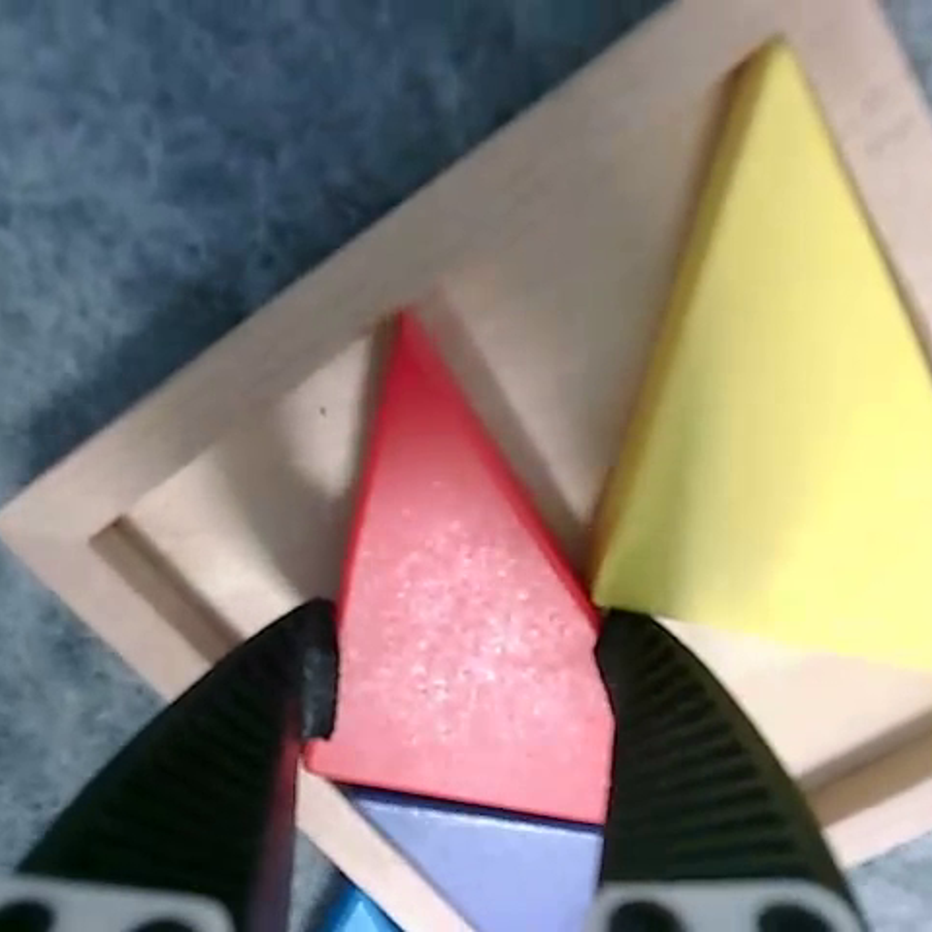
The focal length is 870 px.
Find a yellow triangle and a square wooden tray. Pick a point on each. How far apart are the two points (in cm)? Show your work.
Yellow triangle: at (802, 447), depth ≈ 11.1 cm
Square wooden tray: at (86, 521), depth ≈ 11.6 cm
Gap in the image plane ≈ 9.4 cm
Depth gap = 11.6 - 11.1 = 0.5 cm
Total distance = √(gap in the image plane² + depth gap²) = √(9.4² + 0.5²) = 9.4 cm
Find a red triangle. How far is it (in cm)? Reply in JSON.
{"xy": [453, 585], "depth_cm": 11.5}
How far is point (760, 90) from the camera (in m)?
0.095
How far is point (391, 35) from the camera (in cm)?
9.9
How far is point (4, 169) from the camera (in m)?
0.106
